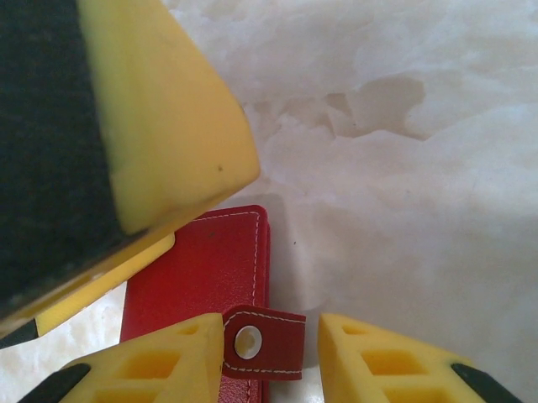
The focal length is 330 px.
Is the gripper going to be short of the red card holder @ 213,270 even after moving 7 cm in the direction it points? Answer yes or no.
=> No.
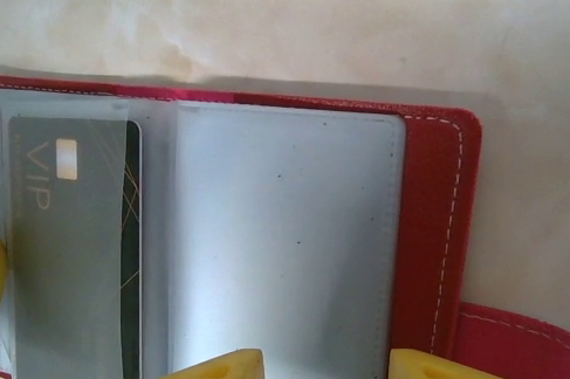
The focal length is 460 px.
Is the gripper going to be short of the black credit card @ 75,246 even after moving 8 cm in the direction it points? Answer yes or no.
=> No.
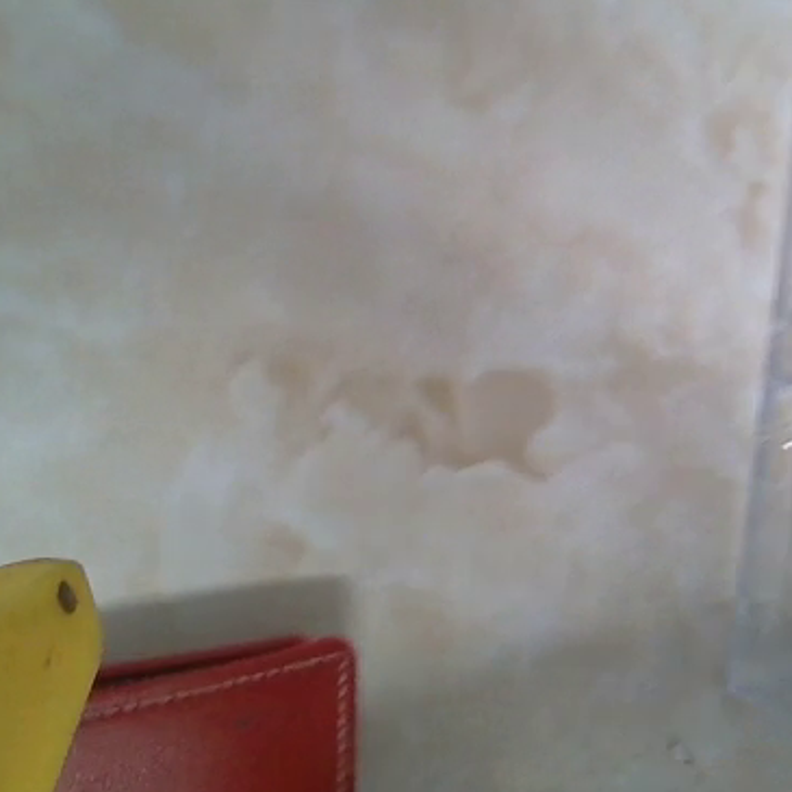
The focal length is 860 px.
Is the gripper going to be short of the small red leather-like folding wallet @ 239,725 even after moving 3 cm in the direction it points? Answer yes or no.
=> Yes.
